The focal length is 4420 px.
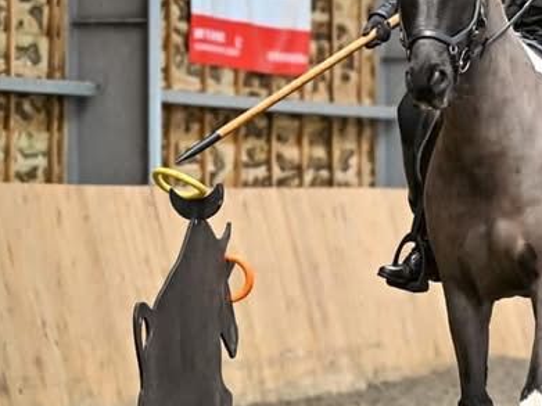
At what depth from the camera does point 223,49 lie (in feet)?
88.3

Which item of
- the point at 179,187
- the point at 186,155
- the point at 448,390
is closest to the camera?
the point at 186,155

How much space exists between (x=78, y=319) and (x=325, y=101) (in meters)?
8.64

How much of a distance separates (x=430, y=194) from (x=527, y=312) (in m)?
17.5

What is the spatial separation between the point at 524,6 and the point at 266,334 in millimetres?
10140

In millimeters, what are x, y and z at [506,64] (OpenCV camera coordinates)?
(727, -428, 13614)

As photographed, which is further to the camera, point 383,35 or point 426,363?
point 426,363

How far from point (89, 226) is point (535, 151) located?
26.8 ft

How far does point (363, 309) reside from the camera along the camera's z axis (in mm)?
26844

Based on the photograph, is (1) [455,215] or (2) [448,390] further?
(2) [448,390]

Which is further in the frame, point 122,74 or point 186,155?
point 122,74

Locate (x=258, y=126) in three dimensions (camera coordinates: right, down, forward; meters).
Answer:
(-0.08, -0.49, 28.28)

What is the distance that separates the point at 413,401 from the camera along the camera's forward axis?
25.2m

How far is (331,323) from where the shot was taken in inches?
1022

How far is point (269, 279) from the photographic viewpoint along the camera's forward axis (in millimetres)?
24704

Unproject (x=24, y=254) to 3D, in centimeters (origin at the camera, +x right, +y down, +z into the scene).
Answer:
(-114, 24, 2050)

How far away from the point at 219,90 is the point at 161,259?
436 centimetres

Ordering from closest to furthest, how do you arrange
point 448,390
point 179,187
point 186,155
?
point 186,155, point 179,187, point 448,390

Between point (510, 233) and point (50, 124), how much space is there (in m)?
10.7

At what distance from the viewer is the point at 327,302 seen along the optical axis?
1020 inches

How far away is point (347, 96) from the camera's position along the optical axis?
3043cm

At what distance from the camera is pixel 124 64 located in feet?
79.4

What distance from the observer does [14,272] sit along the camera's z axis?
2029 cm
